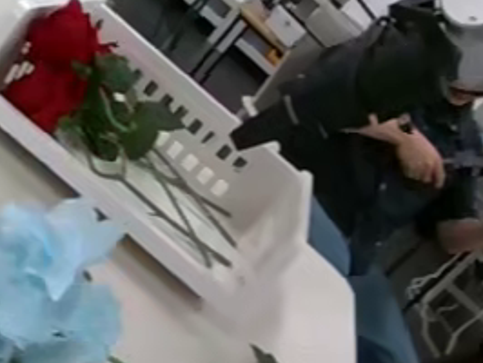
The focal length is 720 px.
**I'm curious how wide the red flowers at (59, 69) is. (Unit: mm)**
Just about 83 mm.

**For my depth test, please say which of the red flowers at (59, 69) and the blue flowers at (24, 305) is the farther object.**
The red flowers is the more distant one.

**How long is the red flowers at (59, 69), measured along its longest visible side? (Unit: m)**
Approximately 0.122 m.

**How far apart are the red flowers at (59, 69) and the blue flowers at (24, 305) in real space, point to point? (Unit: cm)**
Roughly 37.2 cm.

